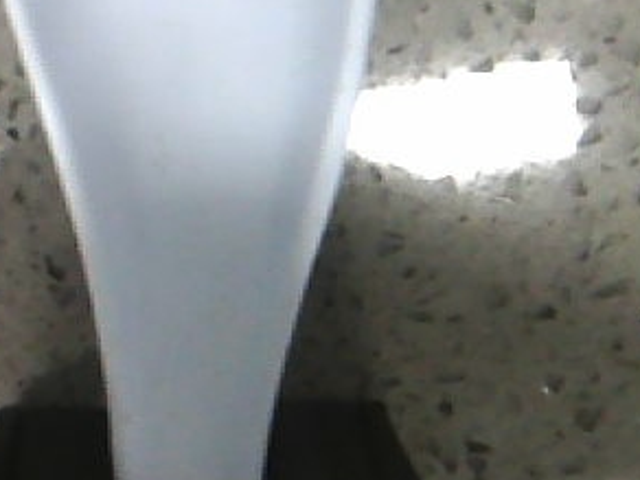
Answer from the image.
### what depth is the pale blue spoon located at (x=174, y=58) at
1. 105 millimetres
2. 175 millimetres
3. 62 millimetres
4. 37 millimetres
1. 105 millimetres

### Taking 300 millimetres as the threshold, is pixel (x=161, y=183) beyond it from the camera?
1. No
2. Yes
1. No

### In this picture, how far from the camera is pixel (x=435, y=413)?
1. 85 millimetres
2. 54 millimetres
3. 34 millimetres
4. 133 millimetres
4. 133 millimetres

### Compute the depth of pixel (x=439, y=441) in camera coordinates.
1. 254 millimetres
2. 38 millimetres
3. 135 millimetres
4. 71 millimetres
3. 135 millimetres

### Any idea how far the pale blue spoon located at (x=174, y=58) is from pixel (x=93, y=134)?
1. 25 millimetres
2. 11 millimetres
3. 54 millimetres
2. 11 millimetres

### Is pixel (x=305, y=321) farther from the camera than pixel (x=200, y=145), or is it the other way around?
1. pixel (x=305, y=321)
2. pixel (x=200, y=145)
1. pixel (x=305, y=321)

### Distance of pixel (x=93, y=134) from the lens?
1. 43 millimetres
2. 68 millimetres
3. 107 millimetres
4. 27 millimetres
3. 107 millimetres

